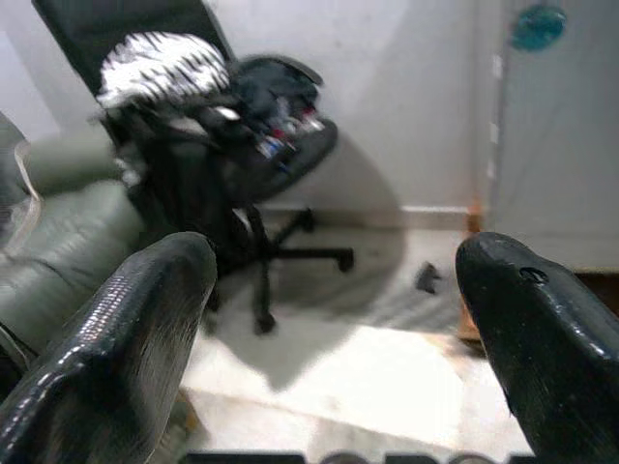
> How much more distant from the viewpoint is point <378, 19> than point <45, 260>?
6.2 in
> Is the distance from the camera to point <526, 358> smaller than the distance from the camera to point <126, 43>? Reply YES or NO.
YES
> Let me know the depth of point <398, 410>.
33.8 in
